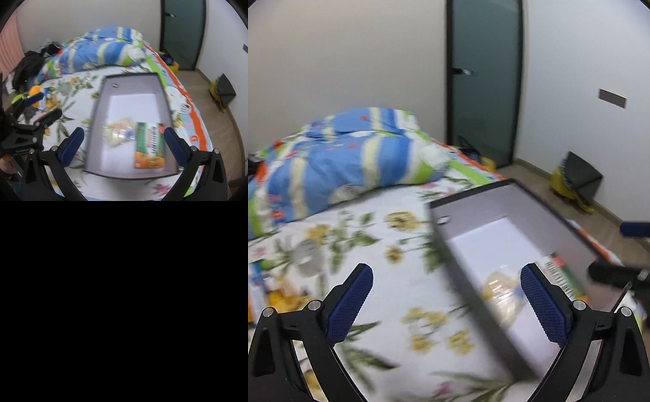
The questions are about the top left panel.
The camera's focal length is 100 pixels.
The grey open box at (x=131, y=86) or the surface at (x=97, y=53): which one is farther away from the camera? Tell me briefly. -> The surface at (x=97, y=53), I'd say.
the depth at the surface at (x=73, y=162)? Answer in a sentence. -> The depth is 9.9 inches.
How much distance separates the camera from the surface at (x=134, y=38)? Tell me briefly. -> 34.1 inches from the camera.
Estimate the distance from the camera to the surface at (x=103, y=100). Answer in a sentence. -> The depth is 12.8 inches.
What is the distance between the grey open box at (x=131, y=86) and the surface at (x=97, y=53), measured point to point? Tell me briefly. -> Looks like 13.1 inches.
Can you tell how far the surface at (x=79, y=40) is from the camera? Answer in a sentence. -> It's about 28.4 inches away.
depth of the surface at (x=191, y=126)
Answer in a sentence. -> Its depth is about 12.1 inches.
